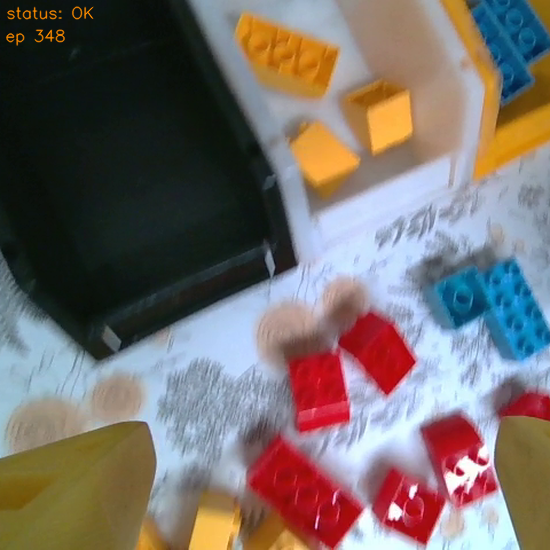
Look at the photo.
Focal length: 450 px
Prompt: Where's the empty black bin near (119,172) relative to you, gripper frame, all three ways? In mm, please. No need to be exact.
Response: Left 121 mm; up 11 mm; forward 197 mm

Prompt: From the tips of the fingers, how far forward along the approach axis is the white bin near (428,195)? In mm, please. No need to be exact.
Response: 195 mm

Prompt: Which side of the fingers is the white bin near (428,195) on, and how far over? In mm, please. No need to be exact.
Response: Right 65 mm

